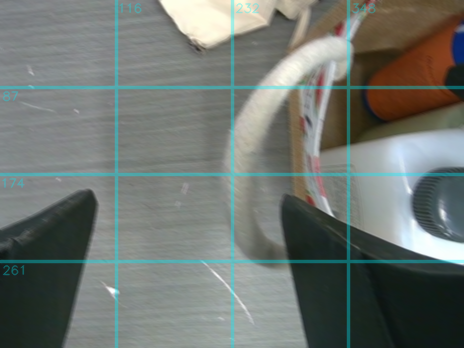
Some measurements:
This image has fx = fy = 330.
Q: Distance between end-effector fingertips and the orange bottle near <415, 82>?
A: It measures 205 millimeters.
